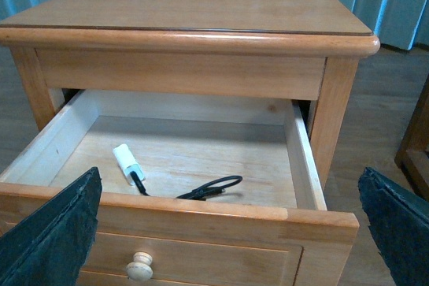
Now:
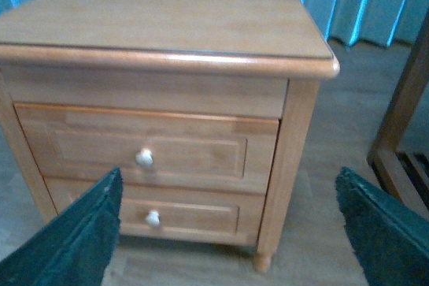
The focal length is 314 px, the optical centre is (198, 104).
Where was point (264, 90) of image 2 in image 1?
[301, 69]
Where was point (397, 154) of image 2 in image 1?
[428, 154]
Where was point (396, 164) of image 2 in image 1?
[428, 164]
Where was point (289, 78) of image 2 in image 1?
[327, 56]
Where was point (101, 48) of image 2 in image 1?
[138, 29]
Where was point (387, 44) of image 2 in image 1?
[408, 47]
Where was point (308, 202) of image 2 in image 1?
[335, 201]
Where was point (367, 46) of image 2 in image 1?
[388, 50]
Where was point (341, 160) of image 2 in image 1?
[367, 161]
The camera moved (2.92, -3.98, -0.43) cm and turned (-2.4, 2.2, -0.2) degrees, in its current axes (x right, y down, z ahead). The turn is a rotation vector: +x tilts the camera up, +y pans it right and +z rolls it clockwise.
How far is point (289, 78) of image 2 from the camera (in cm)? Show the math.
Same point in image 1: (327, 56)
Lens distortion: small
Without the rotation = (327, 56) rotated by (2.4, -2.2, 0.2) degrees = (314, 44)
Shift in y = 44 - 78 = -34 px
Pixels from centre = 44 - 104 = -60 px
Depth = (focal length * move down - pixels from centre * move ahead) / shift = (314 * (-3.98) - (-60) * (-0.43)) / (-34) = (-1249.72 - 25.8) / (-34) = -1275.52 / (-34) = 37.5 cm
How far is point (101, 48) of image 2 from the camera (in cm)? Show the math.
Same point in image 1: (138, 29)
Lens distortion: small
Without the rotation = (138, 29) rotated by (2.4, -2.2, 0.2) degrees = (125, 14)
Shift in y = 14 - 48 = -34 px
Pixels from centre = 14 - 104 = -90 px
Depth = (focal length * move down - pixels from centre * move ahead) / shift = (314 * (-3.98) - (-90) * (-0.43)) / (-34) = (-1249.72 - 38.7) / (-34) = -1288.42 / (-34) = 37.9 cm
